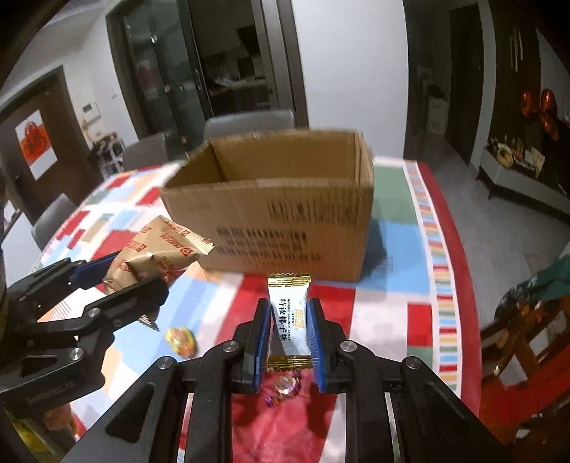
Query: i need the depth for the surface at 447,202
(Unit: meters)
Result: about 1.431 m
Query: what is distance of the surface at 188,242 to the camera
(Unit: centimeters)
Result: about 12.7 cm
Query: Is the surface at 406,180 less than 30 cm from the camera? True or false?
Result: false
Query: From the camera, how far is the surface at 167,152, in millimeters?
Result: about 742 mm
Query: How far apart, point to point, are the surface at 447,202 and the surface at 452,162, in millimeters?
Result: about 926 mm
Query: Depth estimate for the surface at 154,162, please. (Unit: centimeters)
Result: about 77.5 cm
